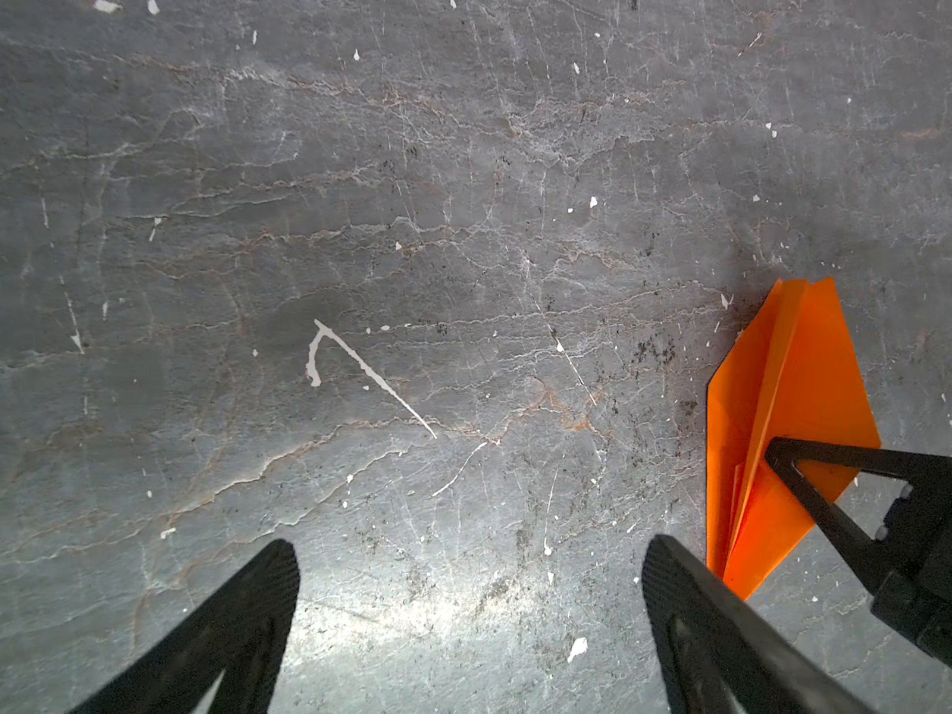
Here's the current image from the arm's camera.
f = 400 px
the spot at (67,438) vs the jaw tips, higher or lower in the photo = higher
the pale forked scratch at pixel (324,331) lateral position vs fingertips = 5.9 cm left
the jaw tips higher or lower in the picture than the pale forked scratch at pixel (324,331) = lower
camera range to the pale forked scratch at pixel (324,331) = 16.4 cm
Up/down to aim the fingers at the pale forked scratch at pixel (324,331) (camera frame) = up
